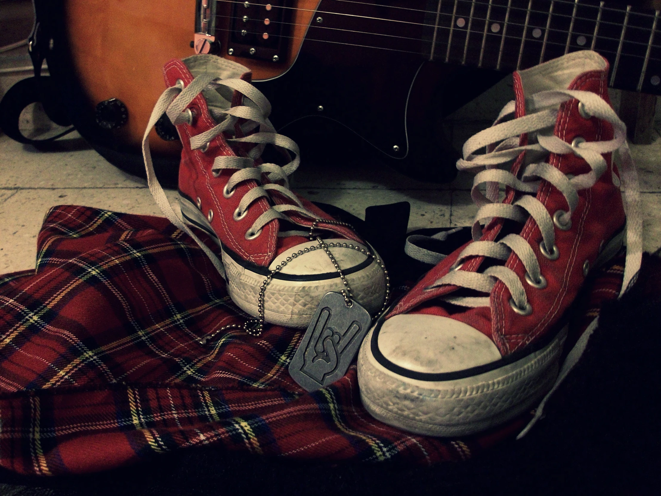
[request] The red high-top sneaker at (512, 262) width, in centimeters? Tell me briefly.
[reply] 7.6 centimetres or so.
[request] teleop here, will the dog tag pendant fit between the pads at 1 centimetre open? Answer yes or no.
[reply] No.
[request] wondering how long the dog tag pendant is
Answer in centimeters. Answer in a sentence.
[reply] That's around 5.5 centimetres.
[request] Which sits further from the lens, the white rubber toe cap at (433, 344) or the guitar string at (408, 51)? Answer in a sentence.
[reply] That would be the guitar string.
[request] Estimate the actual length of the white rubber toe cap at (433, 344). Answer in centimeters. Answer in a sentence.
[reply] My estimate is 6.0 centimetres.
